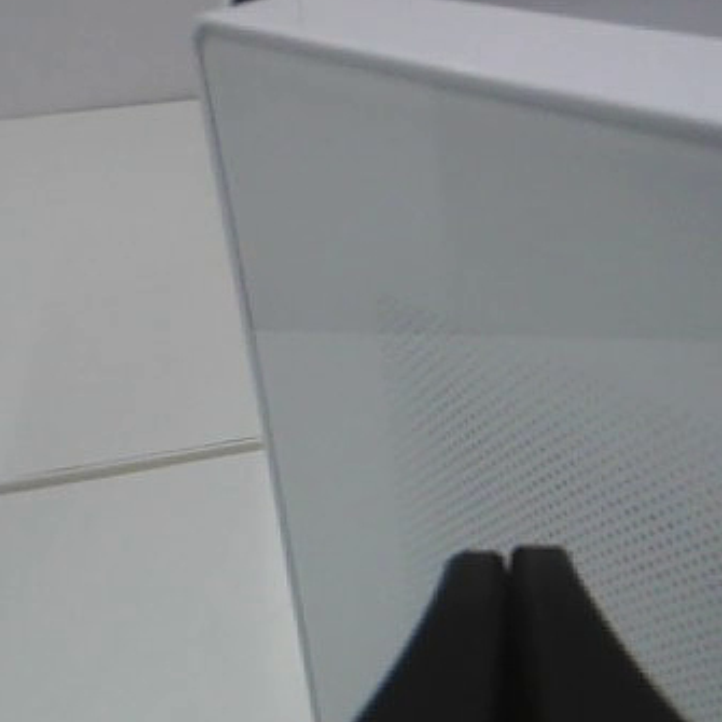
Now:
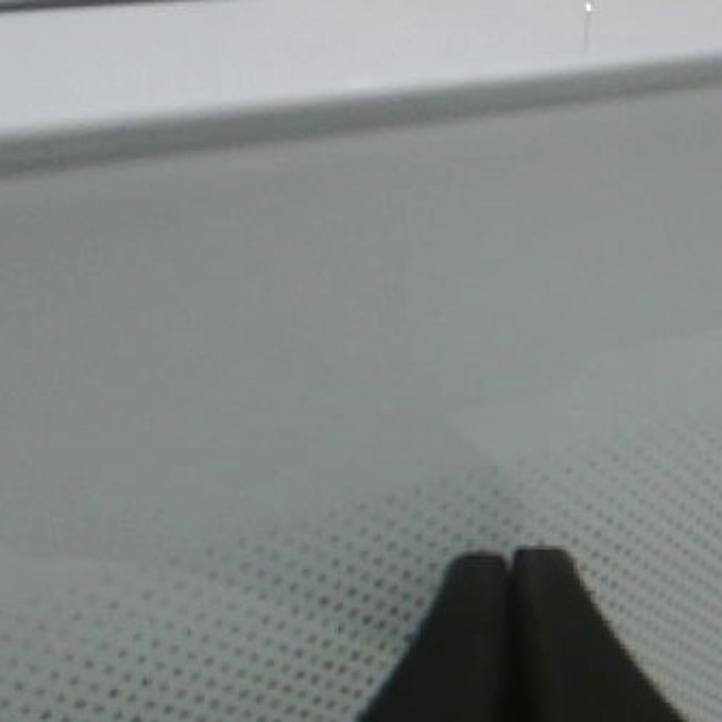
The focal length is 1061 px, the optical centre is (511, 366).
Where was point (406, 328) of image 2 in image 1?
out of view
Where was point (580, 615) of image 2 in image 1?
on the gripper
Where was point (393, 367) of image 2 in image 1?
out of view
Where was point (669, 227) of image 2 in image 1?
out of view
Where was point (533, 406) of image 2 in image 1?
out of view
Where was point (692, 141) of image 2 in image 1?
out of view
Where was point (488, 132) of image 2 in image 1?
out of view
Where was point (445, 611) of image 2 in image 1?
on the gripper
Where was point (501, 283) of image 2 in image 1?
out of view
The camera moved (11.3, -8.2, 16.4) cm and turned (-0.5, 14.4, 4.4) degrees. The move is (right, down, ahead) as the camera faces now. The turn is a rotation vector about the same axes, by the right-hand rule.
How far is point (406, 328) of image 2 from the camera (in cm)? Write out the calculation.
Match in image 1: out of view, so can't triangulate
Depth by eye ≈ 10.8 cm
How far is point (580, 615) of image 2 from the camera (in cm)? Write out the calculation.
Match in image 1: it moves with the camera, so can't triangulate
Depth by eye ≈ 10.0 cm
